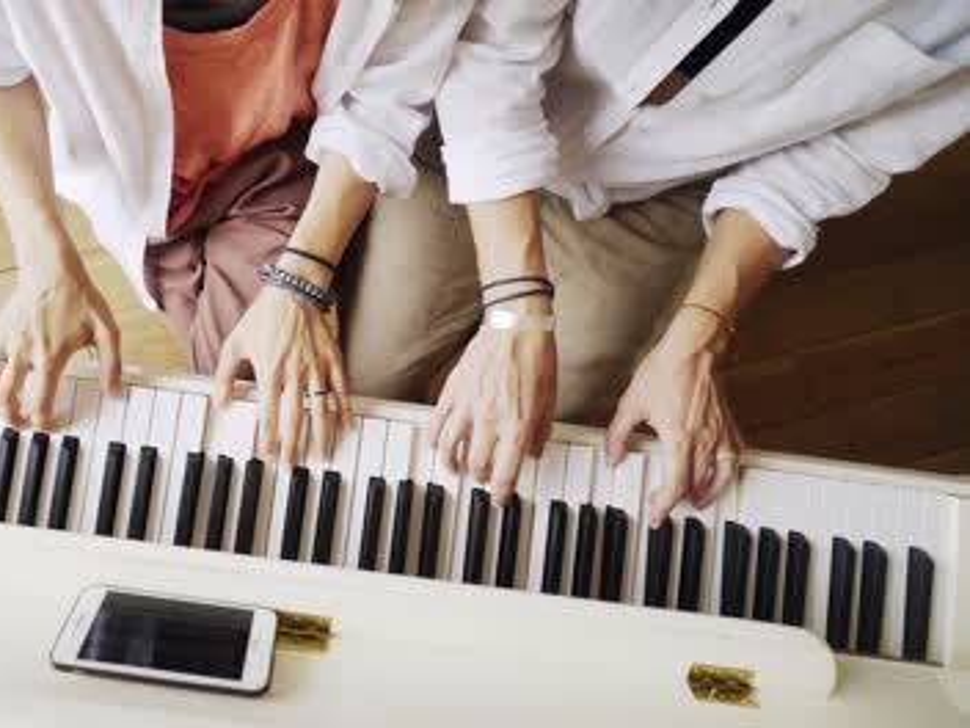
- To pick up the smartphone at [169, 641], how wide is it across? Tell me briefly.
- Close to 0.2 feet.
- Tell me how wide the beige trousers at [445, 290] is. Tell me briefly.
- Somewhere near 1.1 feet.
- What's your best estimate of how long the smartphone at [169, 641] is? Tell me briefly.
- Probably 0.5 feet.
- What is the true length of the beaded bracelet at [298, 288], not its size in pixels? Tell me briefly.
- Roughly 0.2 feet at its longest.
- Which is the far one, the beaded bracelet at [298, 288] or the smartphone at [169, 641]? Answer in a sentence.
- The more distant is the beaded bracelet.
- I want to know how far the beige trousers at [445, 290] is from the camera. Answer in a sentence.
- It's 4.6 feet away.
